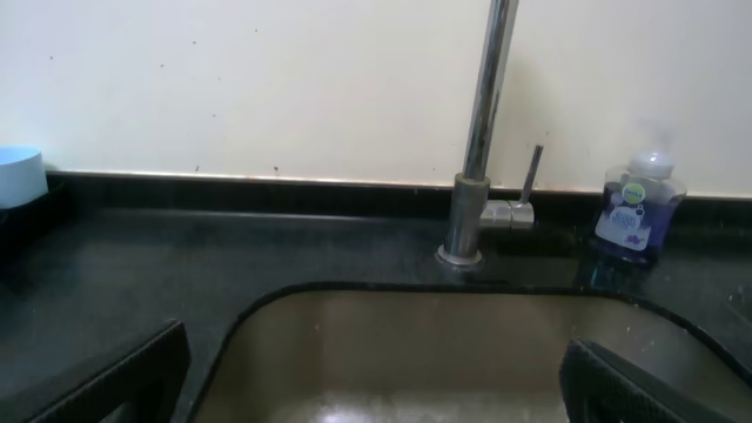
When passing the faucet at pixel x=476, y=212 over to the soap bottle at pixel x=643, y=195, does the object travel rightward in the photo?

Yes

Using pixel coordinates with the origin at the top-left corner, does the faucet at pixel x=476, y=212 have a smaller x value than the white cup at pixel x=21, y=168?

No

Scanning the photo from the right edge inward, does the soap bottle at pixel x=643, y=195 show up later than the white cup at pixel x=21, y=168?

No

